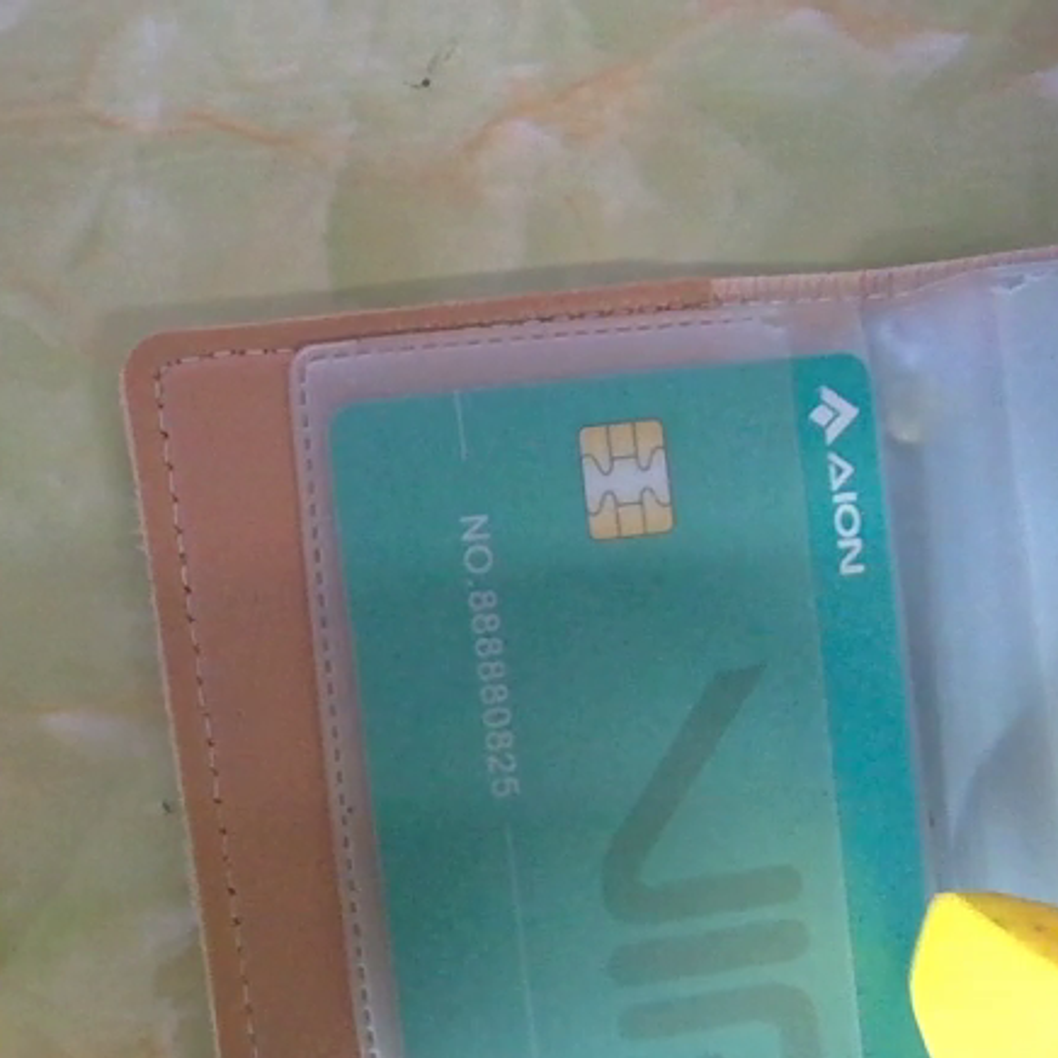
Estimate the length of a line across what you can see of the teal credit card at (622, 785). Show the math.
Real size: about 5.4 cm
Endpoints: (375, 812), (911, 755)
Apparent size = sqrt((911 - 375)^2 + (812 - 755)^2) = 539 px
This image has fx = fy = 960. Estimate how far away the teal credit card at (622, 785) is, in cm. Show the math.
Distance from the camera = focal length * real size / apparent size = 960 * 5.4 / 539 = 9.6 cm
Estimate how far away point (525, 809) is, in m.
0.091
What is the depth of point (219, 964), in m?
0.093
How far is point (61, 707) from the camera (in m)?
0.096
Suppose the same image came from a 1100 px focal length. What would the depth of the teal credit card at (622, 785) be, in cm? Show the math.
Distance from the camera = focal length * real size / apparent size = 1100 * 5.4 / 539 = 11.0 cm
